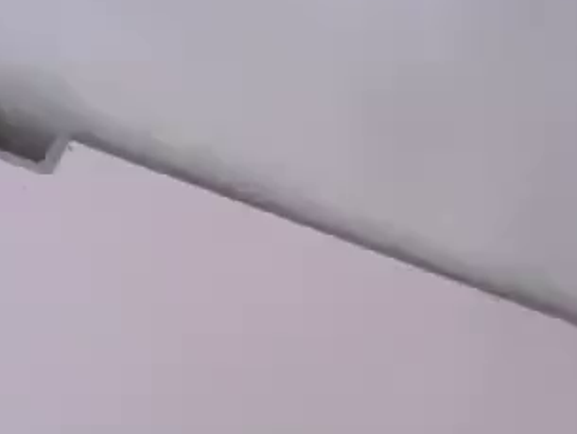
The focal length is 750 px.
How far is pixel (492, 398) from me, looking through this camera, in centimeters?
48.2 centimeters
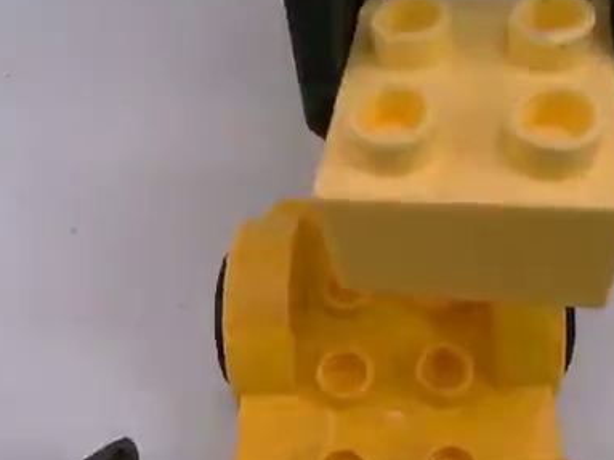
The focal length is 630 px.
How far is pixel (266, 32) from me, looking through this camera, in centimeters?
19.6 centimeters
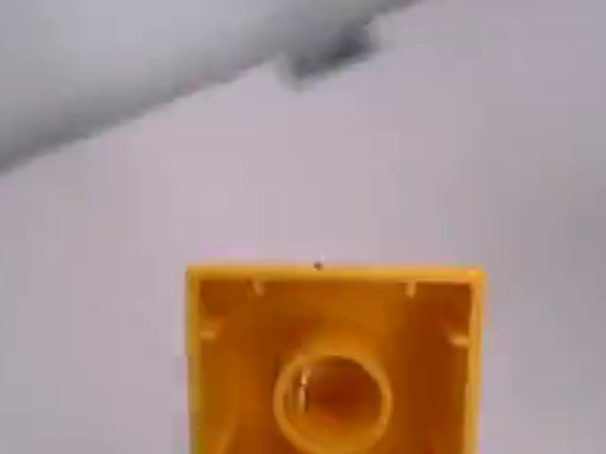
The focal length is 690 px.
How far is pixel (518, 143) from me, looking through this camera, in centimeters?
40.2 centimeters
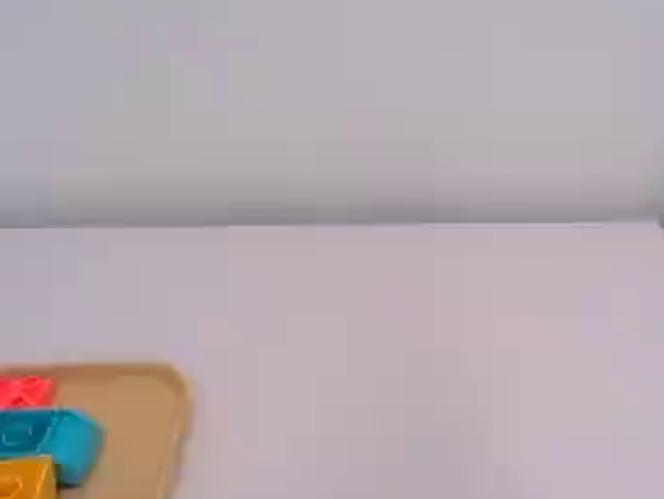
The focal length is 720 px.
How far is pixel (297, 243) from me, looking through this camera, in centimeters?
54.4 centimeters
